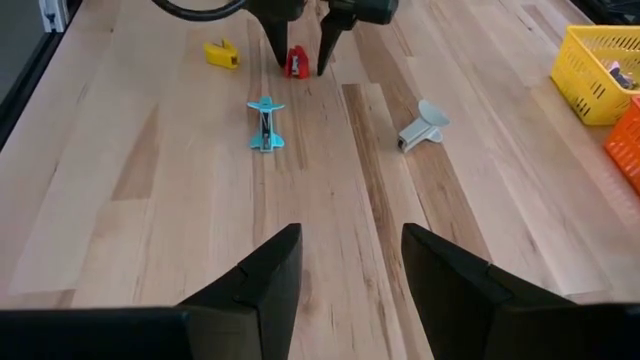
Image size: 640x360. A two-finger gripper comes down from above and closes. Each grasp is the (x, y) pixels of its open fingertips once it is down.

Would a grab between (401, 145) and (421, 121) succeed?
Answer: No

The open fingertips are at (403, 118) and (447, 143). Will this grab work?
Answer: Yes

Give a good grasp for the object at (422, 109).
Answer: [[405, 108], [427, 155]]

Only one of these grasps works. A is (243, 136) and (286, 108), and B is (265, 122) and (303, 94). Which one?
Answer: A

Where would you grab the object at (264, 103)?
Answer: [[240, 125], [293, 120]]

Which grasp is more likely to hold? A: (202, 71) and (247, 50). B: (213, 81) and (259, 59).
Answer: A

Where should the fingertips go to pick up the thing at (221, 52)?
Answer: [[203, 67], [240, 50]]

